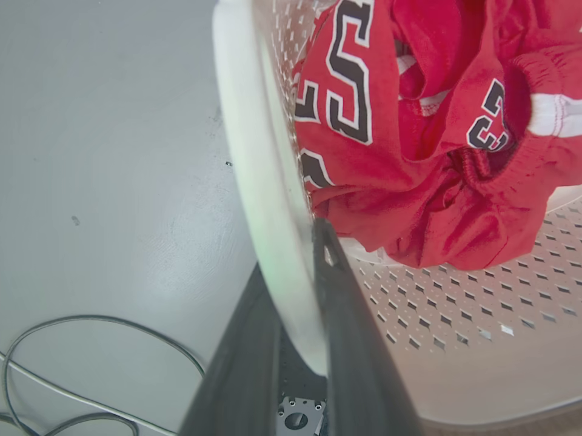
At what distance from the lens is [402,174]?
19.7 cm

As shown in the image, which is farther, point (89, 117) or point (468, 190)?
point (89, 117)

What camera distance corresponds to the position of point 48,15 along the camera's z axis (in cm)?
34.9

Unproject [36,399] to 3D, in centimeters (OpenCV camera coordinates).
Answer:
(-41.0, 29.3, 48.5)

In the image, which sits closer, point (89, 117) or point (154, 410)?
point (89, 117)

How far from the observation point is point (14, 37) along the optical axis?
1.166 feet

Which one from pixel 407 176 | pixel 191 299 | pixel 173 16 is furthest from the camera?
pixel 191 299

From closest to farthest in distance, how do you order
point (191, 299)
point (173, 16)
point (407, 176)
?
point (407, 176) → point (173, 16) → point (191, 299)

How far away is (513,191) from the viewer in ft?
0.694

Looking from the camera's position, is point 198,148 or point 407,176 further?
point 198,148

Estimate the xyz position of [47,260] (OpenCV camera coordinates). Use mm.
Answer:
(-342, 60, 430)

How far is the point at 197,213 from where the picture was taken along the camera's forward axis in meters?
0.408

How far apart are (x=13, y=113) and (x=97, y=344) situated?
33.8 cm

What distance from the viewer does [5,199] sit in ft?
1.340

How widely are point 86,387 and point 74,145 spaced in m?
0.373

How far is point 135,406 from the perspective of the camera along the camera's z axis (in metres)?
0.489

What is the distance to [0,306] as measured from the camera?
0.443 metres

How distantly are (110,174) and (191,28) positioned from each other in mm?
212

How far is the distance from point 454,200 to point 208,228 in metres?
0.306

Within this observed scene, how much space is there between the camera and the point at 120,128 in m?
0.384

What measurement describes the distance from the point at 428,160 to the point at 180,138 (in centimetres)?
30.6

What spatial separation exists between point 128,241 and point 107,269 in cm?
5.5

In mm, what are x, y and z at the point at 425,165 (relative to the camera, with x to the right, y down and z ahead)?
(93, -36, 200)
